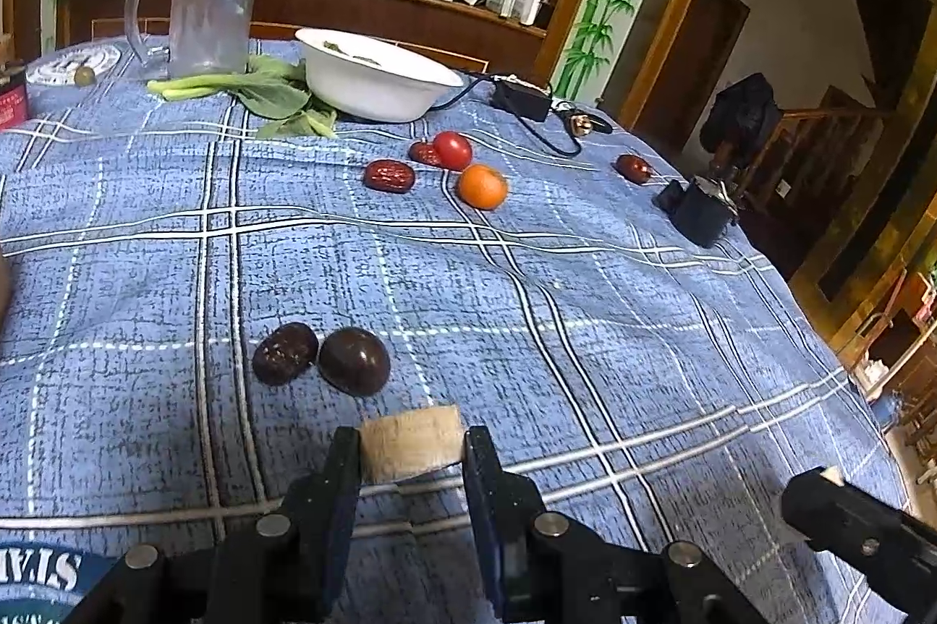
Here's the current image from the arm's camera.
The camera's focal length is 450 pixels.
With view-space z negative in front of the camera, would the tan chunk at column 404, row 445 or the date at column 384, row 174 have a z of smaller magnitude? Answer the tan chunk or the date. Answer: the tan chunk
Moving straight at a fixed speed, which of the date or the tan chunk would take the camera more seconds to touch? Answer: the date
